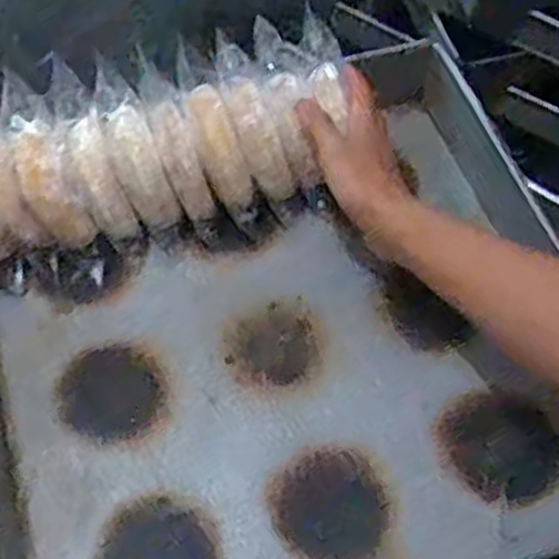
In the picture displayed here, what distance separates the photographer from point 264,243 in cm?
60.9

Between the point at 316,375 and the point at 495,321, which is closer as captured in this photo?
the point at 495,321

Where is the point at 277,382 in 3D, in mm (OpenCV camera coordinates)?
(-1, 74, 553)

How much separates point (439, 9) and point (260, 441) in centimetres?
71.8

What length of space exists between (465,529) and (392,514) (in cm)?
4.7

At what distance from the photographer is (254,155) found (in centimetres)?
57.7

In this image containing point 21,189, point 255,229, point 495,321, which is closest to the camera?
point 495,321

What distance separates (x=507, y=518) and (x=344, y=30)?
85.6cm

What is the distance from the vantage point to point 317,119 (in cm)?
55.0

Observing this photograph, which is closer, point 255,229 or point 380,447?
point 380,447

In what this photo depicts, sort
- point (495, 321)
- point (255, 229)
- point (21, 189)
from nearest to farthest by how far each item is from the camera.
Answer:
point (495, 321) < point (21, 189) < point (255, 229)

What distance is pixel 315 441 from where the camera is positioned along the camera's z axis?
1.731 ft

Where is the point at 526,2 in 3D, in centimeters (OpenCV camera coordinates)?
(28.9, -32.3, 95.7)

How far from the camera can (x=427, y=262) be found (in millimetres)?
509

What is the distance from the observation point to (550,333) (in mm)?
459

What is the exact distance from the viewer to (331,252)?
60.6cm

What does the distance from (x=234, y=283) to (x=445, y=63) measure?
243 mm

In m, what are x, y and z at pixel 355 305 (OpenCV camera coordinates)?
(0.058, 0.020, 0.595)

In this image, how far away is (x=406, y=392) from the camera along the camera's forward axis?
0.550 m

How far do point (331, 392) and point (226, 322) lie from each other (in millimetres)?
93

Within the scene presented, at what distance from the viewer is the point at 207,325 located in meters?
0.571

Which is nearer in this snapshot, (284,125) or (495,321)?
(495,321)

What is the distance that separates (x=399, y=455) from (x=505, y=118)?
0.706 meters
